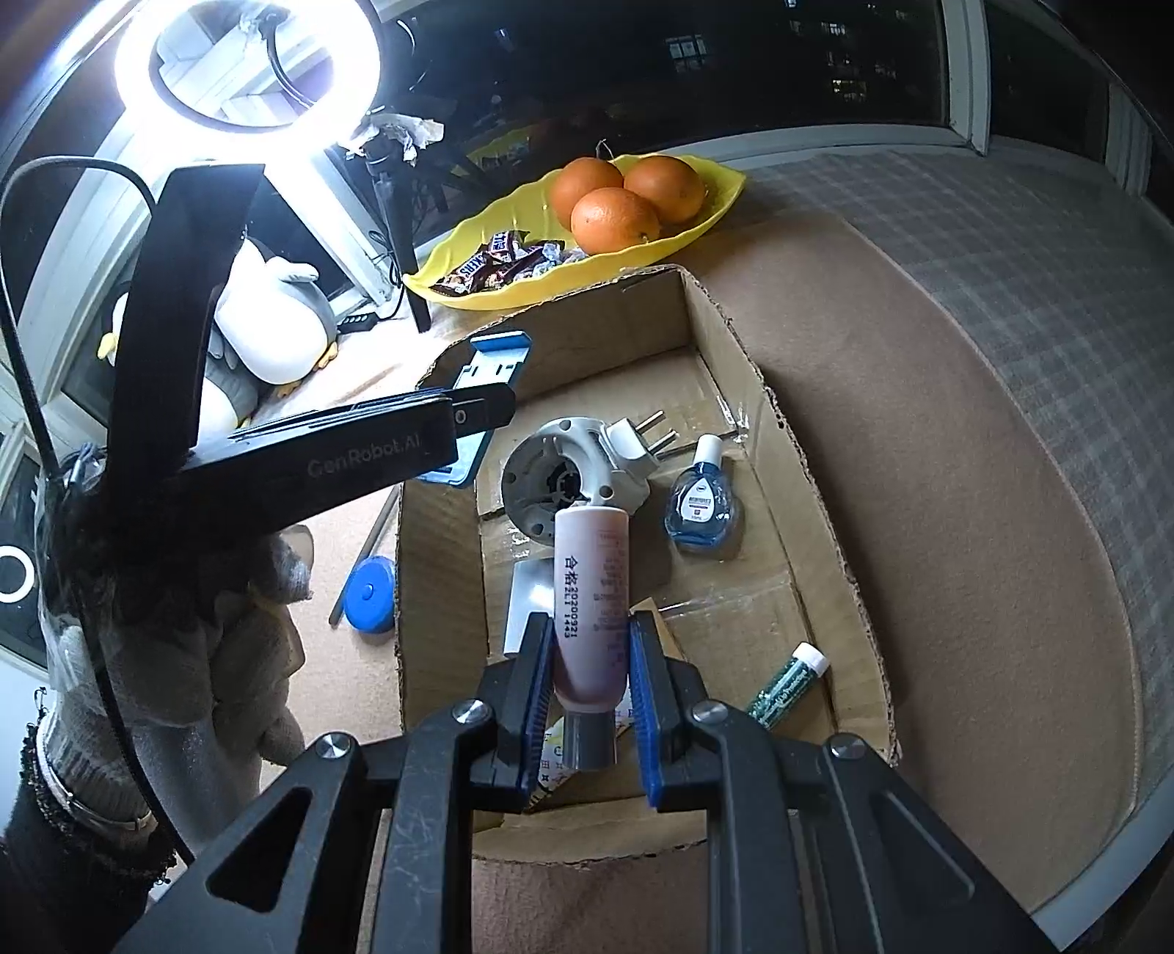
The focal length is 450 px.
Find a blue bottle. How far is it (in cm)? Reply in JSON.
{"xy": [703, 511], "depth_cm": 20.1}
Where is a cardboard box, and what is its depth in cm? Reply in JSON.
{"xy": [637, 346], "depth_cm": 26.8}
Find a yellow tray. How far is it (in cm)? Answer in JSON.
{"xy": [523, 210], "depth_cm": 39.0}
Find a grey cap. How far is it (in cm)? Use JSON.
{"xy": [588, 733], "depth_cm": 10.5}
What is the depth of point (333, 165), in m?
0.330
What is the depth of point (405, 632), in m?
0.177
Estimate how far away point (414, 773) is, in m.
0.059
